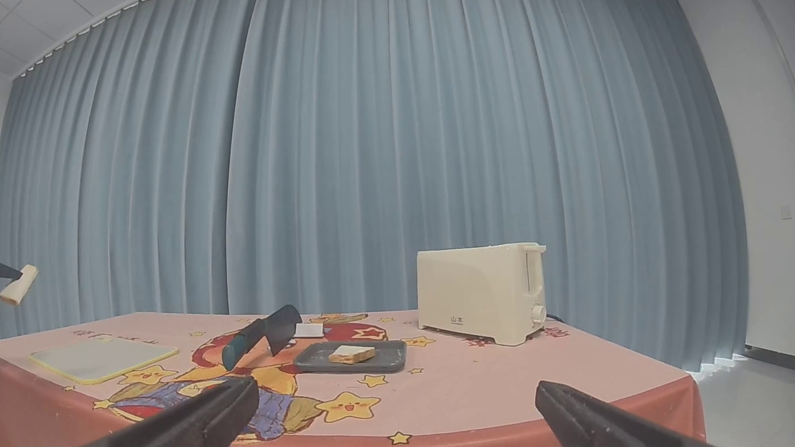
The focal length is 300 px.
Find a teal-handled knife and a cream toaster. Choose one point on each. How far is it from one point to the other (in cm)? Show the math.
Teal-handled knife: at (262, 331), depth ≈ 41.1 cm
Cream toaster: at (481, 291), depth ≈ 47.6 cm
Offset across the image ≈ 34.4 cm
Depth offset = 47.6 − 41.1 = 6.5 cm
Straight-line distance = √(offset across the image² + depth offset²) = √(34.4² + 6.5²) = 35.0 cm
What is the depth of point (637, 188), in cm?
132.6
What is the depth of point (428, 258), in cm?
57.6
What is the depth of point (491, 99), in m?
1.357
